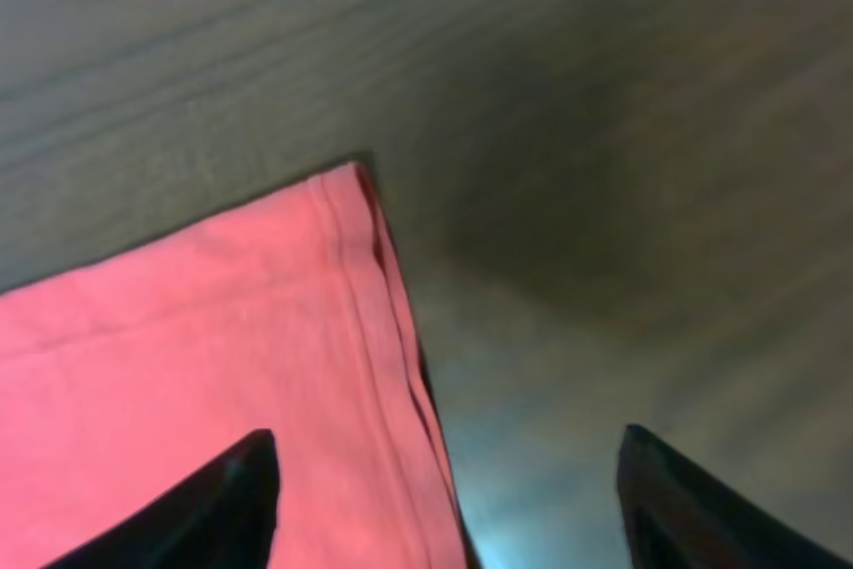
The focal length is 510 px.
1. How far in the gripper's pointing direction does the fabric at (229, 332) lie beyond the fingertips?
~96 mm.
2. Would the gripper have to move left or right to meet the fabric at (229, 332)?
Left.
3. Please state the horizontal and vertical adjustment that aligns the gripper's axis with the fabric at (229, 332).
Left 82 mm / down 27 mm.
